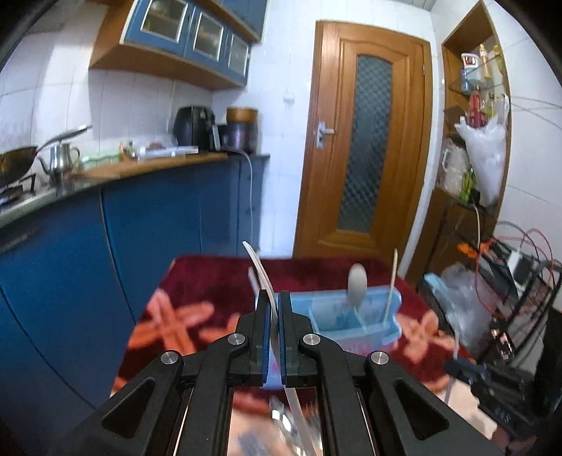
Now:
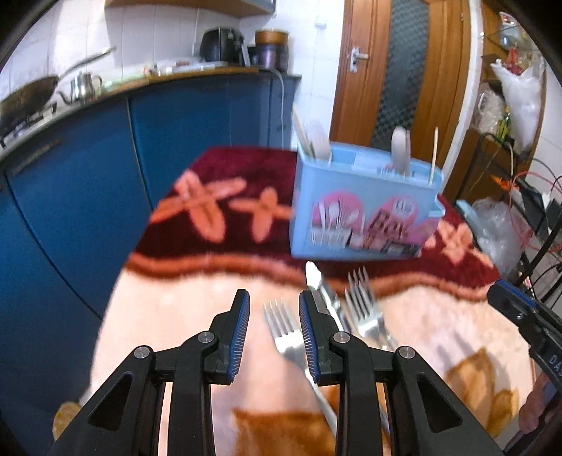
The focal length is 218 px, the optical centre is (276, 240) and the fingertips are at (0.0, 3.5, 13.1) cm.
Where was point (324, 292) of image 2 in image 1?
[286, 421]
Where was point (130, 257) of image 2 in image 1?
[116, 381]
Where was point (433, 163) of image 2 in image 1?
[393, 281]
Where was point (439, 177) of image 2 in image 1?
[397, 298]
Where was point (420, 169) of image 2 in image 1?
[378, 296]
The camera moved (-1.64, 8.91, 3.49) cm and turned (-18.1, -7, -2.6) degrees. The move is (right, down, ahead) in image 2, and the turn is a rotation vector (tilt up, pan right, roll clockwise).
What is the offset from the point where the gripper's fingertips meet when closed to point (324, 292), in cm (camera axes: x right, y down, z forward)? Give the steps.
Same point in image 1: (286, 421)
Lens distortion: too large to triangulate
Depth ≈ 19.9 cm
Right of the camera ≈ 4.5 cm
Down from the camera ≈ 5.0 cm
Offset = (right, down, depth) − fingertips = (4.5, 5.0, 19.9) − (0.0, 3.5, 13.1) = (4.5, 1.5, 6.8) cm
Would closing now pinch that exact spot? no
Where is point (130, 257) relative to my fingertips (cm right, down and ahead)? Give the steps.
Same point in image 1: (116, 381)
Lens distortion: too large to triangulate
Depth ≈ 22.1 cm
Right of the camera ≈ -17.7 cm
Down from the camera ≈ 2.2 cm
Offset = (right, down, depth) − fingertips = (-17.7, 2.2, 22.1) − (0.0, 3.5, 13.1) = (-17.7, -1.3, 9.0) cm
Would closing now pinch that exact spot? no
